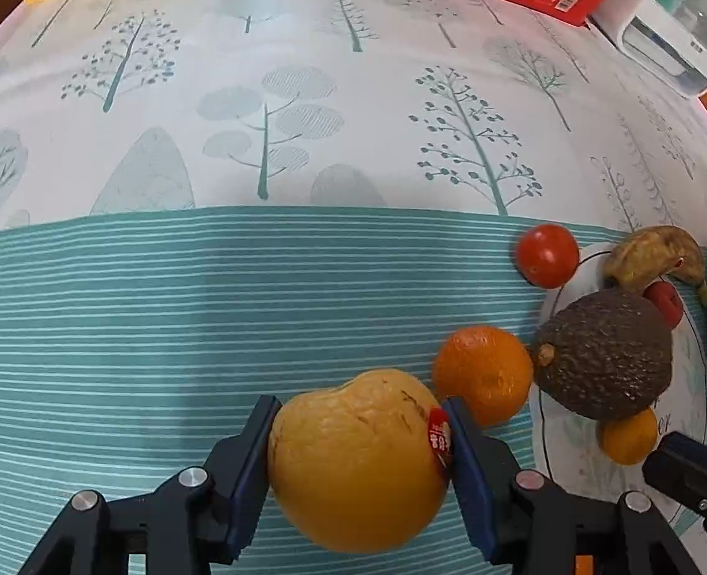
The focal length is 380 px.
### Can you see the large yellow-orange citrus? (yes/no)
yes

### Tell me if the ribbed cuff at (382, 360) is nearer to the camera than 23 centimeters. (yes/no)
I can't find the ribbed cuff in this picture.

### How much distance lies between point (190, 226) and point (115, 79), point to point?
about 13.8 centimeters

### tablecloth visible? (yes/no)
yes

